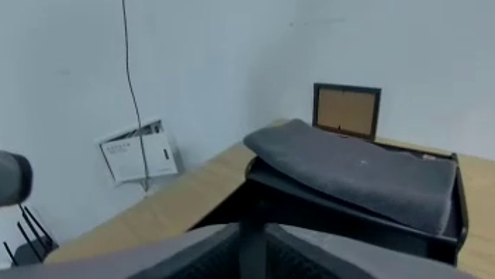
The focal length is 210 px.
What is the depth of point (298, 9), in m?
0.44
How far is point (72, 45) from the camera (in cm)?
62.1
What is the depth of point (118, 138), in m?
0.80
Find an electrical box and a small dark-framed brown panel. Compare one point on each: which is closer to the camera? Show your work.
Electrical box: pixel (139, 152), depth ≈ 81.0 cm
Small dark-framed brown panel: pixel (346, 110), depth ≈ 43.8 cm
Depths: 43.8 < 81.0
Closer: small dark-framed brown panel
